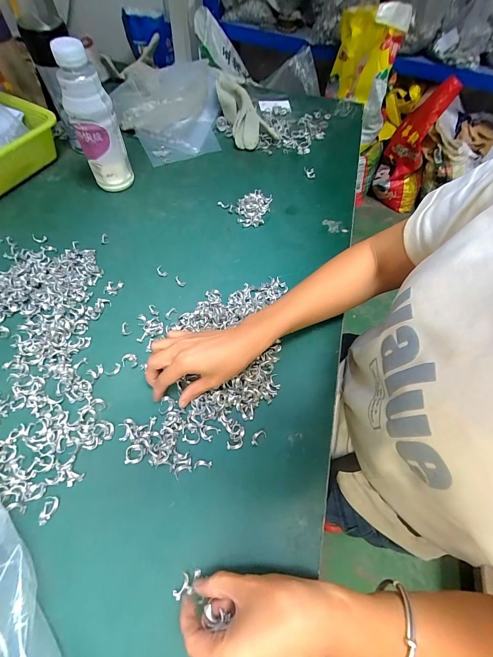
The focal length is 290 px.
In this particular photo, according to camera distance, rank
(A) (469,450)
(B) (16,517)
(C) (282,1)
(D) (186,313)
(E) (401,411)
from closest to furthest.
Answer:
(A) (469,450) < (E) (401,411) < (B) (16,517) < (D) (186,313) < (C) (282,1)

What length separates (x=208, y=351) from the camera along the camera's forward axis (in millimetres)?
309

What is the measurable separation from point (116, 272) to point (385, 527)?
0.522 metres

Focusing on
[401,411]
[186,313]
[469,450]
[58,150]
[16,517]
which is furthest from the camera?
[58,150]

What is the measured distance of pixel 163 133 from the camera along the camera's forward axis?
623mm

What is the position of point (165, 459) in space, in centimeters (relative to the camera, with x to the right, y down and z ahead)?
(-8.8, 14.3, 31.5)

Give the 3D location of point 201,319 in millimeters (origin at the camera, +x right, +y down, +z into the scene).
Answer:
(-61, -12, 398)

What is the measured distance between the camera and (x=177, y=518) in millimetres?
294

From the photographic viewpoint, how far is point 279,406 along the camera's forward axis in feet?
1.159

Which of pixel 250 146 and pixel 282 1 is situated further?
pixel 282 1

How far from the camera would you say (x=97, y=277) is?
0.433 meters

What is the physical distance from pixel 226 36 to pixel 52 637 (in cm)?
199.2

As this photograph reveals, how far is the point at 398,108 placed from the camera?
150.1 centimetres

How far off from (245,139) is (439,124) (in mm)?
1485

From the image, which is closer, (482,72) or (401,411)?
(401,411)

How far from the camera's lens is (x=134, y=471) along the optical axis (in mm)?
311

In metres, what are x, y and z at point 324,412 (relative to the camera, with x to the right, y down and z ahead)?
(0.097, 0.104, 0.356)

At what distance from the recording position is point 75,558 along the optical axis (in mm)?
273

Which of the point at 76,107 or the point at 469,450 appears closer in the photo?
the point at 469,450

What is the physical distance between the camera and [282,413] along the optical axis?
35.0 centimetres

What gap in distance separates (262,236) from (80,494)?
438 millimetres

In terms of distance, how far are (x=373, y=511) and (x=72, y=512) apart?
0.369 meters

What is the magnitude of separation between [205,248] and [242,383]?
0.813 feet
